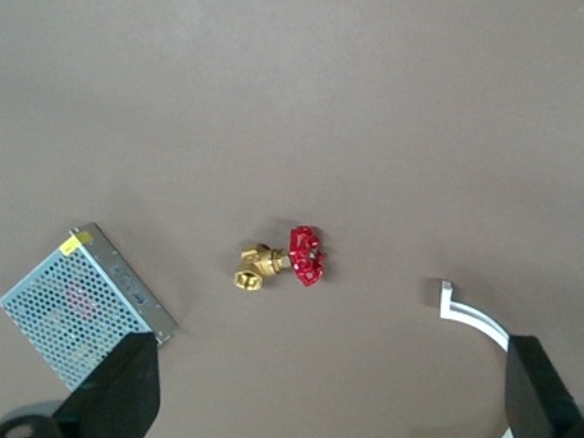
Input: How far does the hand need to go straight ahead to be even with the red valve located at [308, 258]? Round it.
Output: About 0.33 metres along the axis.
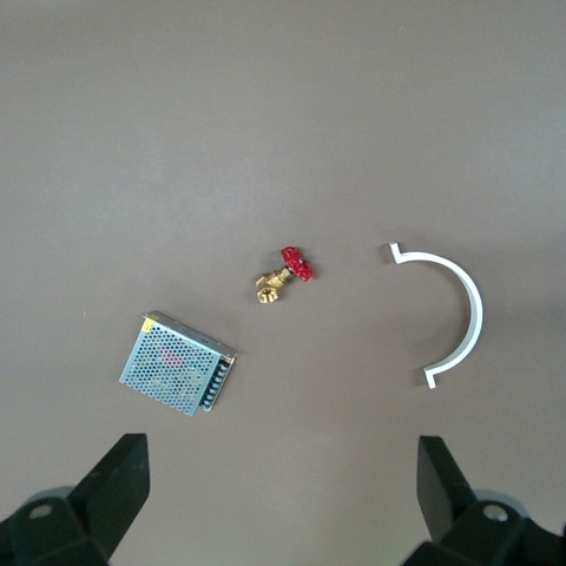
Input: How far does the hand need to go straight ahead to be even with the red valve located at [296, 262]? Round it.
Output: About 0.41 metres along the axis.
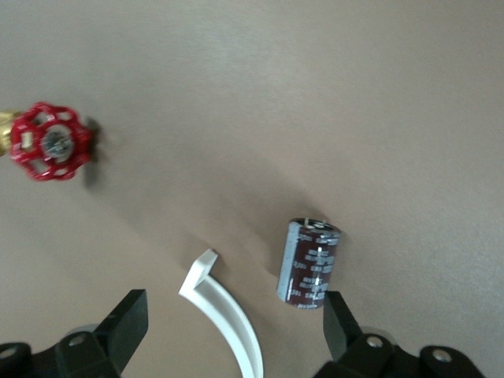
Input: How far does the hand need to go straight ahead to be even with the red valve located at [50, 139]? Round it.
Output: About 0.03 metres along the axis.
